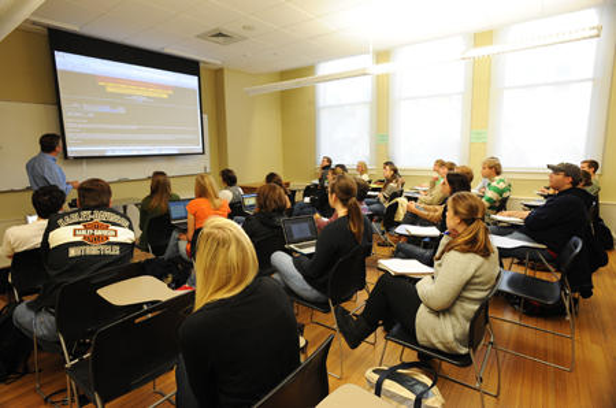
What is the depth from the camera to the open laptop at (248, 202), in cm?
438.7
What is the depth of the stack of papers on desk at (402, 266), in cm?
206.1
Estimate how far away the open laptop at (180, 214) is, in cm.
352.1
